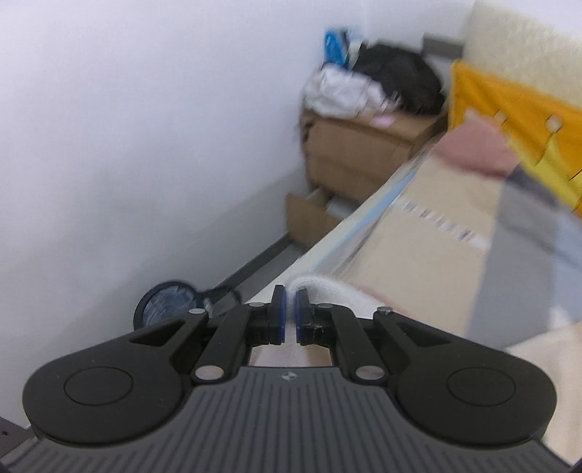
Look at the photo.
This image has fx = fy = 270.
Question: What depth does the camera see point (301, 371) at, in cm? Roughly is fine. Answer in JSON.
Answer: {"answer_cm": 6}

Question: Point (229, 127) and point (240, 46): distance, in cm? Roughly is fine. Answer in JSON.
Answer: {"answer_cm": 26}

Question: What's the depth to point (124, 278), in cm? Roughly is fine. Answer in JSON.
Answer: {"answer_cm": 72}

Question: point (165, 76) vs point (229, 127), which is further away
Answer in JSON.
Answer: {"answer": "point (229, 127)"}

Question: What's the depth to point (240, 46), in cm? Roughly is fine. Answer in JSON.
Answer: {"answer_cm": 65}

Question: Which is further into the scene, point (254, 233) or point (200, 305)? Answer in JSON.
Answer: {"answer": "point (254, 233)"}

